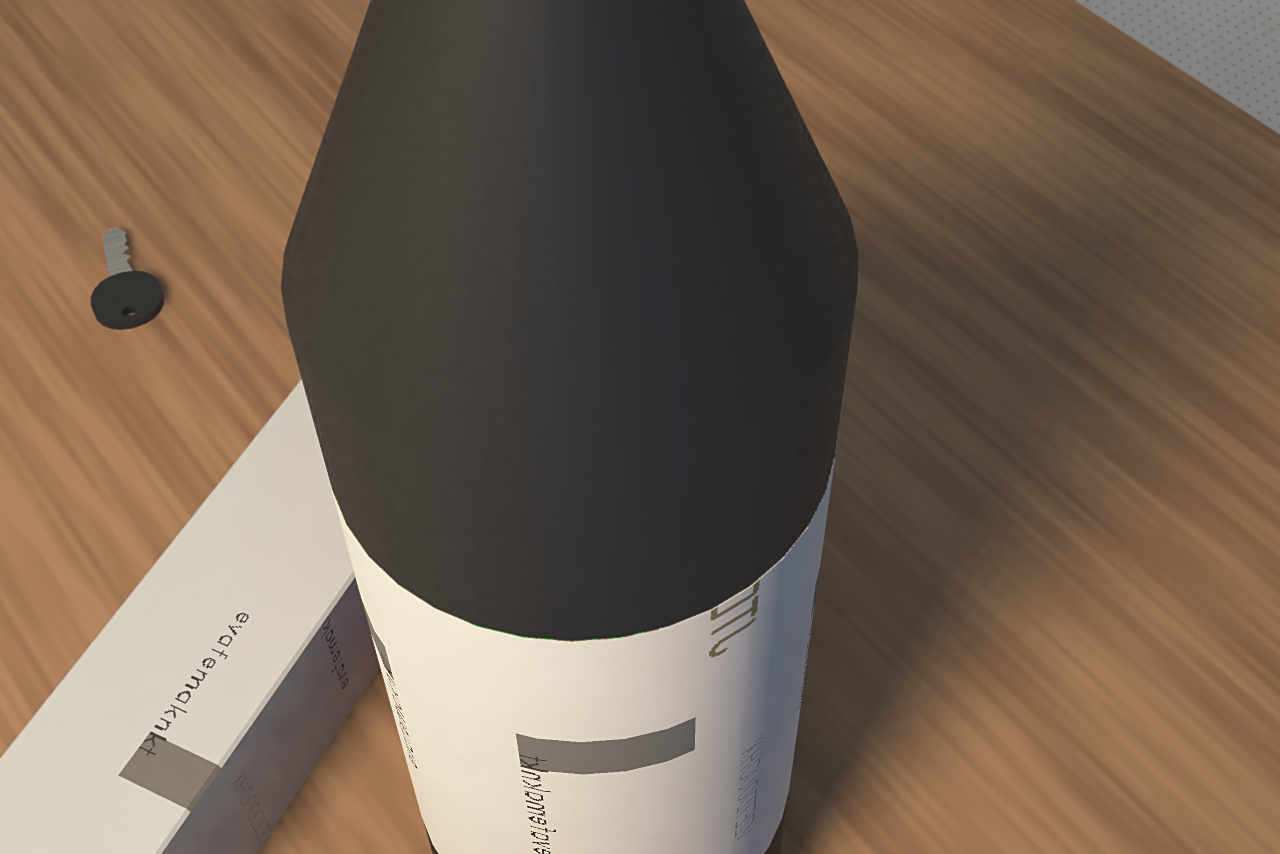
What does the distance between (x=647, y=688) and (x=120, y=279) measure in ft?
0.946

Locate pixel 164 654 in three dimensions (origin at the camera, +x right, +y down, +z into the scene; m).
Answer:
(-0.101, 0.048, 0.342)

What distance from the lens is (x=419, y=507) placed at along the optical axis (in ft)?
0.660

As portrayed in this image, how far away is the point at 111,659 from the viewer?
34.1 centimetres

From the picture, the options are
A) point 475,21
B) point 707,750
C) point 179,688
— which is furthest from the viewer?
point 179,688

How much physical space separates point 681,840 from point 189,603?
13.3cm

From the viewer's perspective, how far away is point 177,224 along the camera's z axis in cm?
48.1

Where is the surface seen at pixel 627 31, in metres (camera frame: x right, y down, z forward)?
(-0.001, -0.041, 0.165)

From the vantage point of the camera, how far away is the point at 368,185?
0.596 ft

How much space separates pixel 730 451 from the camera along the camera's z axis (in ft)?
0.635

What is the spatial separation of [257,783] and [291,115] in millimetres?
243

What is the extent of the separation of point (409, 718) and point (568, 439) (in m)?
0.095

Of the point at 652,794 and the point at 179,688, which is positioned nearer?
the point at 652,794

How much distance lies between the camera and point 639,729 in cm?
23.9

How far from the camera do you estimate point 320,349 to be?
19.7cm

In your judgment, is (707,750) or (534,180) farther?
(707,750)

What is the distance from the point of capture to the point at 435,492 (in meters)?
0.196

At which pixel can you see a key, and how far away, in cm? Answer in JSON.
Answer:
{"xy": [124, 288], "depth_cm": 46.0}
